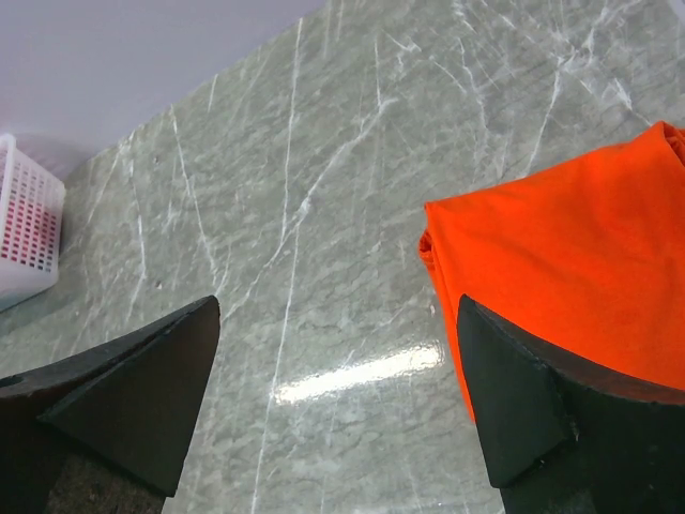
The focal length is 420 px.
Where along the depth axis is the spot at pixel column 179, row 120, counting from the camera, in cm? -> Depth: 61.9 centimetres.
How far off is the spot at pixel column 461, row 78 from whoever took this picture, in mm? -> Roughly 414 millimetres.
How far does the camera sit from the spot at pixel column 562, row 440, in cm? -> That's 7.4 centimetres.
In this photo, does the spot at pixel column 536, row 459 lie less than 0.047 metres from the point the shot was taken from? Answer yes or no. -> No
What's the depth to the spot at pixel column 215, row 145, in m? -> Estimated at 0.565 metres.
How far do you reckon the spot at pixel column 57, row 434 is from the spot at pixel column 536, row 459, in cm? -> 8.8 centimetres or so.
